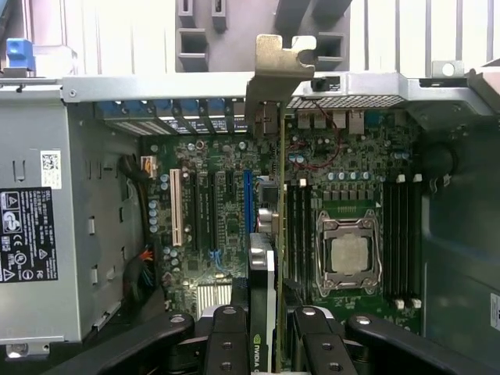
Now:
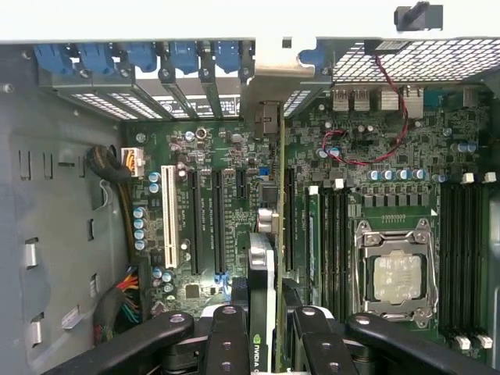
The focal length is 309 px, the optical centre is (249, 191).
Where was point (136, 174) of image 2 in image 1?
[151, 176]
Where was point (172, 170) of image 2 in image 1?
[178, 173]
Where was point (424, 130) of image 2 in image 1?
[370, 141]
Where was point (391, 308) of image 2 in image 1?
[345, 278]
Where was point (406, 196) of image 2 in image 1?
[356, 192]
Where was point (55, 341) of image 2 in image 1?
[103, 286]
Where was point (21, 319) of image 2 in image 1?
[86, 266]
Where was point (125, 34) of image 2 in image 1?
[155, 95]
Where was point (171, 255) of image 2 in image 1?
[177, 236]
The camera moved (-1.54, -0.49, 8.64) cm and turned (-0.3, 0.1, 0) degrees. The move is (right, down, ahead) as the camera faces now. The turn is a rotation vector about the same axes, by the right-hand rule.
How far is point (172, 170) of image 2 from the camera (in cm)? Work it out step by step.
In image 1: (178, 173)
Lens distortion: small
Corrected for the turn = (178, 173) rotated by (0.3, -0.1, 0) degrees = (177, 171)
Shift in x = 177 - 172 = 5 px, too small to triangulate
Depth by eye ≈ 25.4 cm
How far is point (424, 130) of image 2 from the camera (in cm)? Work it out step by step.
In image 1: (370, 141)
Lens distortion: small
Corrected for the turn = (370, 141) rotated by (0.3, -0.1, 0) degrees = (369, 139)
Shift in x = 369 - 424 = -55 px
Pixels from centre = 369 - 249 = 120 px
Depth = (focal length × move right - pixels from centre × move ahead) / shift = (309 × (-1.54) - 120 × 8.64) / (-55) = (-475.86 - 1036.8) / (-55) = -1512.66 / (-55) = 27.5 cm
